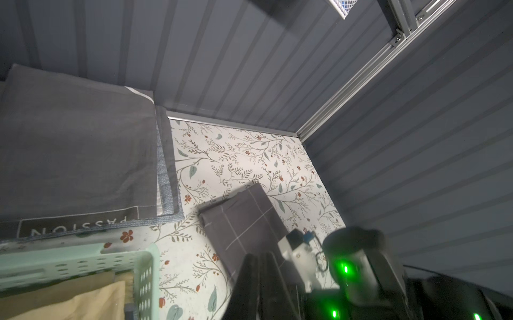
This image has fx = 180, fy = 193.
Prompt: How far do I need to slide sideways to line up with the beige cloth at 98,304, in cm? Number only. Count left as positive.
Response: 15.9

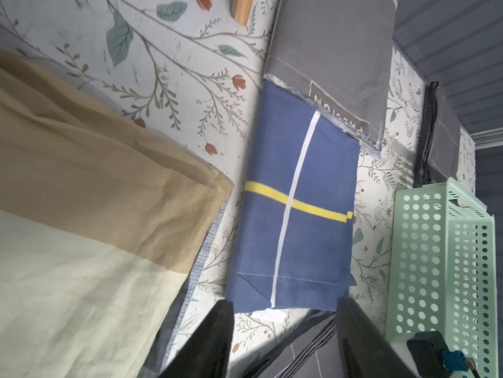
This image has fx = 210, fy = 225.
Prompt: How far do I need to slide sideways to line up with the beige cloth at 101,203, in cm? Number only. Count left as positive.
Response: 11.3

